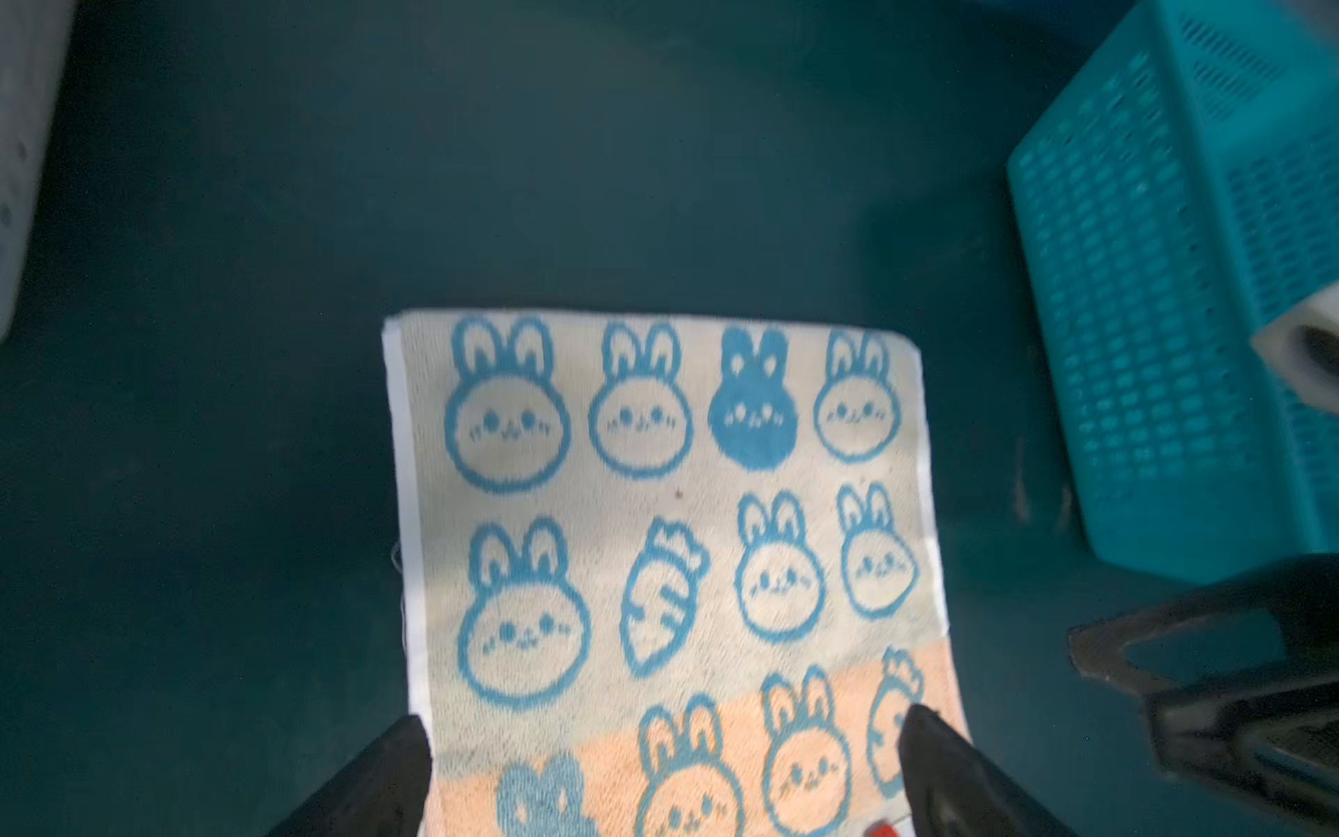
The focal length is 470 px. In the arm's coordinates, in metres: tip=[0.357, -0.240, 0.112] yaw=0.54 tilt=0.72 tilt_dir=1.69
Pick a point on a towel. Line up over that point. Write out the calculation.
Towel: at (676, 617)
Where the gripper would land: (569, 614)
Error right in the picture: about 0.046 m
Error up in the picture: about -0.004 m
Picture right, in the arm's axes = (cos(yaw), sin(yaw)) = (cos(0.54), sin(0.54)) = (0.858, 0.514)
Picture up, in the arm's axes = (-sin(yaw), cos(yaw)) = (-0.514, 0.858)
Move = error right * picture right + error up * picture up = 0.046 * (0.858, 0.514) + (-0.004) * (-0.514, 0.858) = (0.042, 0.020) m
Target = tip + move = (0.357, -0.240) + (0.042, 0.020) = (0.399, -0.220) m
Length of the move = sqrt(0.042^2 + 0.020^2) = 0.047 m
Lined up before the move (within 0.02 m)? 0.047 >= 0.02, so no
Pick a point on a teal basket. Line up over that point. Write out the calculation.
Teal basket: at (1174, 172)
Where the gripper would land: (569, 614)
Error right in the picture: about 0.284 m
Error up in the picture: about 0.197 m
Picture right, in the arm's axes = (cos(yaw), sin(yaw)) = (cos(0.54), sin(0.54)) = (0.858, 0.514)
Picture up, in the arm's axes = (-sin(yaw), cos(yaw)) = (-0.514, 0.858)
Move = error right * picture right + error up * picture up = 0.284 * (0.858, 0.514) + 0.197 * (-0.514, 0.858) = (0.142, 0.315) m
Target = tip + move = (0.357, -0.240) + (0.142, 0.315) = (0.499, 0.075) m
Length of the move = sqrt(0.142^2 + 0.315^2) = 0.346 m
Lined up before the move (within 0.02 m)? 0.346 >= 0.02, so no
